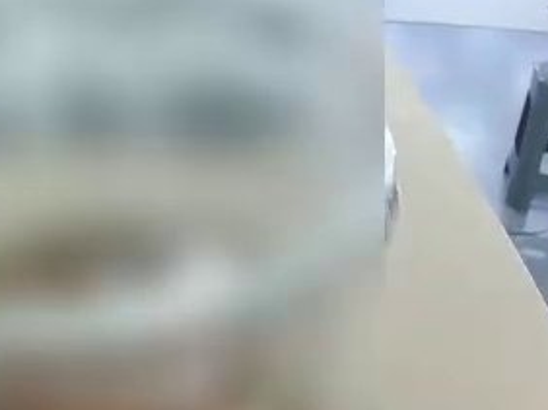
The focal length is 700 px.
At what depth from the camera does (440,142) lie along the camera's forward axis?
459 mm

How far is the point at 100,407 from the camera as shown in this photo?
80 mm

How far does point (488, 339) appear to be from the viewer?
29.0 centimetres

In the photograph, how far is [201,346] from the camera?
3.19 inches

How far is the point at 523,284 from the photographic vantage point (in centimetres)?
32.4

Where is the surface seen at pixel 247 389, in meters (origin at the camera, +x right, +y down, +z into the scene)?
(-0.003, 0.022, 0.084)

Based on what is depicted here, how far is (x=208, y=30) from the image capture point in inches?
3.07

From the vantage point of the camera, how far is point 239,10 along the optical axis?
7.9cm

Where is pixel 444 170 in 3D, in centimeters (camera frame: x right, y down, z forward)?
(10.4, -2.2, 42.4)

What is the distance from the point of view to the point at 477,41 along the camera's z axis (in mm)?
3855

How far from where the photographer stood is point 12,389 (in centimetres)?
7.7
